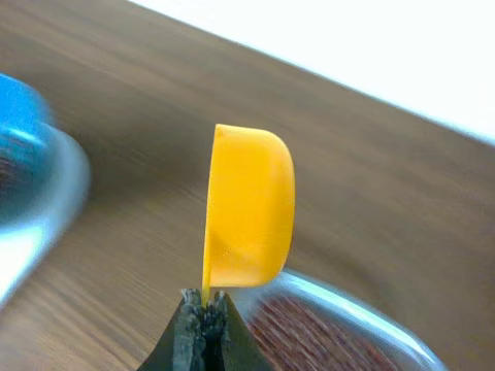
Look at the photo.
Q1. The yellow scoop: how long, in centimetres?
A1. 5.2 cm

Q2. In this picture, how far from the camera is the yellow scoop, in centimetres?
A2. 10.3 cm

